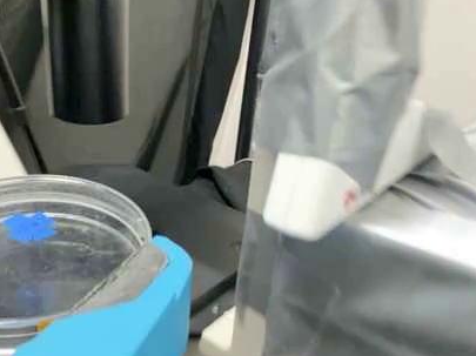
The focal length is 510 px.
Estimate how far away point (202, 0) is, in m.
1.074
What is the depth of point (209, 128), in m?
1.196
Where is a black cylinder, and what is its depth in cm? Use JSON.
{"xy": [87, 17], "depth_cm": 26.2}
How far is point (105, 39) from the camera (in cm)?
27.0
